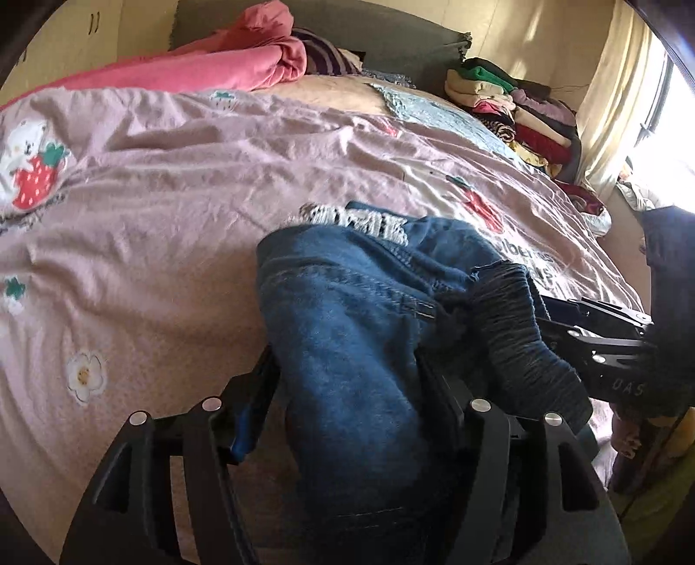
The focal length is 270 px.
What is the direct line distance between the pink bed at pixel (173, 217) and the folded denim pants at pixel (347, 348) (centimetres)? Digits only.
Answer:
16.8
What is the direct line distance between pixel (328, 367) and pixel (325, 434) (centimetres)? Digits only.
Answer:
2.3
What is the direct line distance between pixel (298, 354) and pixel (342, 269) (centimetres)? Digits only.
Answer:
4.4
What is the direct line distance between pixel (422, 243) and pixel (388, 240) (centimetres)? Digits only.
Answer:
3.2
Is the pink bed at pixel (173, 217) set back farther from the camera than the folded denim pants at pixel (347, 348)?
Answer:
yes
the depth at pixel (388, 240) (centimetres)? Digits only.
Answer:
15.4
